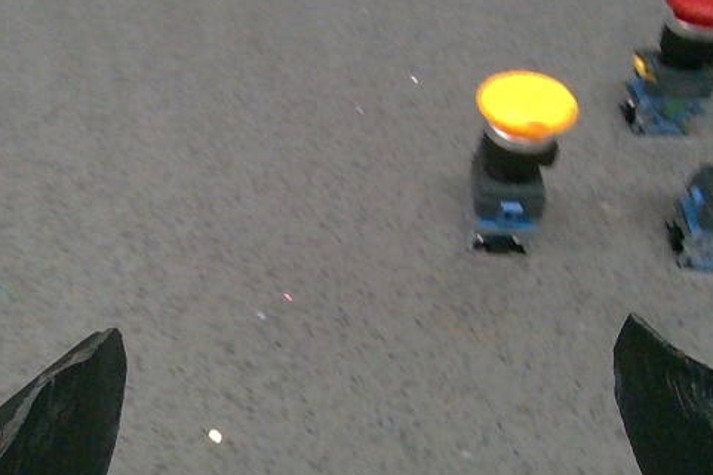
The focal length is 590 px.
With respect to the TCP, which is closer, the yellow button seen at (524, 104) or the red button seen at (701, 2)?
=> The yellow button.
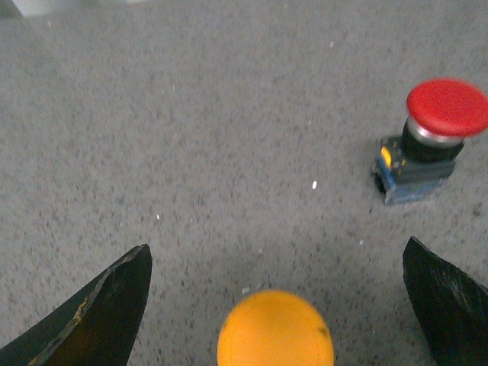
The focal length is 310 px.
With respect to the TCP, which is closer, the red button seen at (450, 107) or the yellow button seen at (273, 329)?
=> The yellow button.
